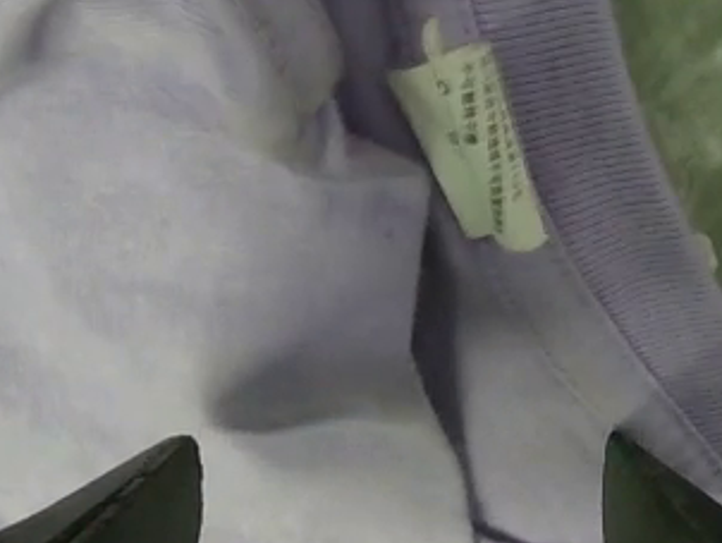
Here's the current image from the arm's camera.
### Estimate the distance between the camera and pixel (206, 474). Roughly is fine.
0.17 m

### Is pixel (125, 75) farther from the camera than pixel (82, 281), or is it the other way around?
pixel (82, 281)

### From the camera's point of view, is pixel (613, 96) or pixel (127, 364) farther away?
pixel (127, 364)

### camera to pixel (448, 17) distance pls
Roughly is fine.
0.12 m

